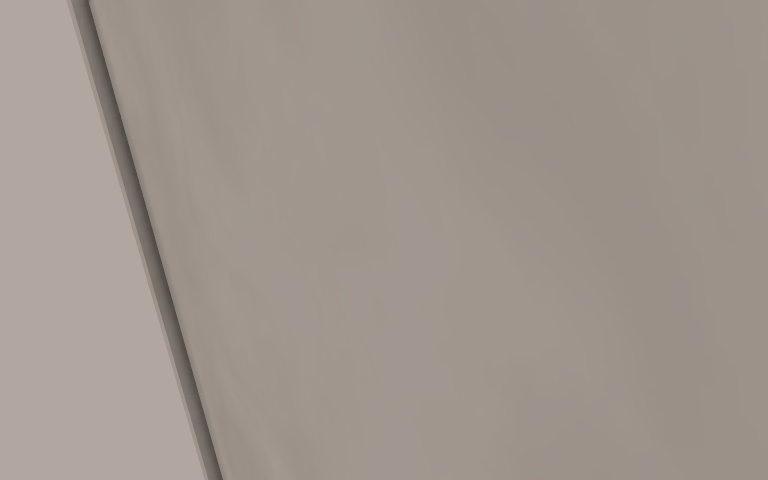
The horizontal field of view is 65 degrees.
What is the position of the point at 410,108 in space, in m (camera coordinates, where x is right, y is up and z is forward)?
(0.016, 0.079, 0.359)

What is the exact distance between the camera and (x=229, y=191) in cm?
71.6

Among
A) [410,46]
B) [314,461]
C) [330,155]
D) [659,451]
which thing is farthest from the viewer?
[314,461]

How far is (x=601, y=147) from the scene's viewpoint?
25.2 cm

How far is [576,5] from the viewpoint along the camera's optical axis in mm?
243

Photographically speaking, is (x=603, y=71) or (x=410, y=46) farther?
(x=410, y=46)

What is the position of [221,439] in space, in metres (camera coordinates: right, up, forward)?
(-0.336, -0.412, 1.242)

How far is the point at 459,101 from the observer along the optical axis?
0.320 meters

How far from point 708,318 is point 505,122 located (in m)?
0.127

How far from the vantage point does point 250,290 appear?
75.7 centimetres

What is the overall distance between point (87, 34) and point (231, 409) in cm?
76.2

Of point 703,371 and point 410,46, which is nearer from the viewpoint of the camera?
point 703,371

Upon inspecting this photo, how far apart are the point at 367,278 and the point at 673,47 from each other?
29.8cm

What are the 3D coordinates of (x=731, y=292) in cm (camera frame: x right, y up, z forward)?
(12.8, -1.9, 22.1)

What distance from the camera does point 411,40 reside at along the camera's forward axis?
13.41 inches

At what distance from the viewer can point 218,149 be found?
707 mm

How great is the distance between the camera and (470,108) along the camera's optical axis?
0.314m

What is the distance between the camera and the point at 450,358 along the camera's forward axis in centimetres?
39.9

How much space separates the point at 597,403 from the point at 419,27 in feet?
0.716

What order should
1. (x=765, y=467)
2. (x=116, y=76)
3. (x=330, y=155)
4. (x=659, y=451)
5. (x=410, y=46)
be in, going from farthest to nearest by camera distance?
(x=116, y=76), (x=330, y=155), (x=410, y=46), (x=659, y=451), (x=765, y=467)

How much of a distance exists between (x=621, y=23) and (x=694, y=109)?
0.143ft

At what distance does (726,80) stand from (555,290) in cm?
12.8

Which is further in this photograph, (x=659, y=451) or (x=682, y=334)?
(x=659, y=451)
